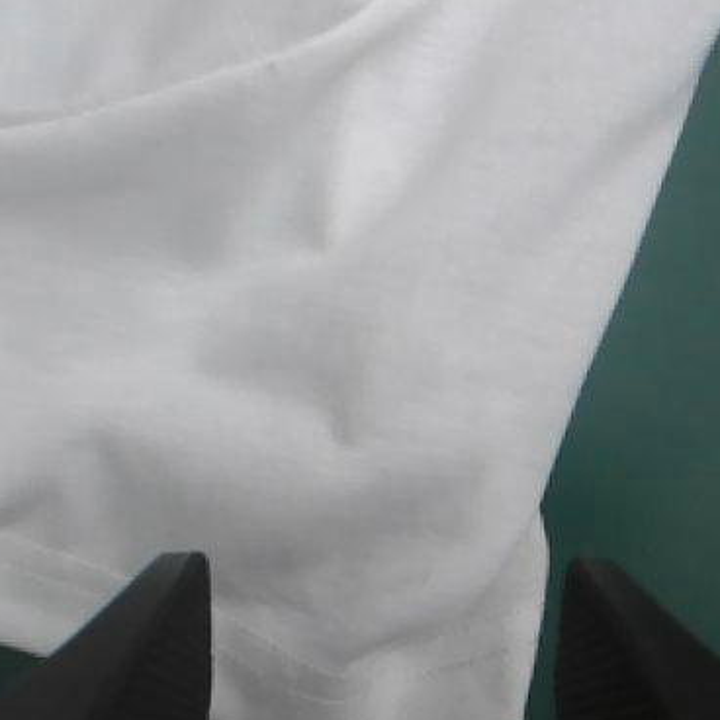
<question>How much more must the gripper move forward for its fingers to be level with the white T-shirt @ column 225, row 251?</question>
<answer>~7.8 cm</answer>
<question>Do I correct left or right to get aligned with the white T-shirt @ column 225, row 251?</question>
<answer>left</answer>
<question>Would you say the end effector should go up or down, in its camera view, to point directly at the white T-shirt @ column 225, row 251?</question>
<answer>up</answer>
